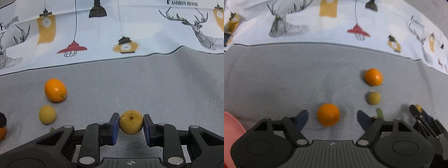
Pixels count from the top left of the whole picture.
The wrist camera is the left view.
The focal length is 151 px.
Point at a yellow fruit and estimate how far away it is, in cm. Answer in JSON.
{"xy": [131, 125], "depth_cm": 12.6}
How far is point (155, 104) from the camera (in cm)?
20.9
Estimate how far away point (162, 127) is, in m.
0.099
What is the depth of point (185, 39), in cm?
36.4
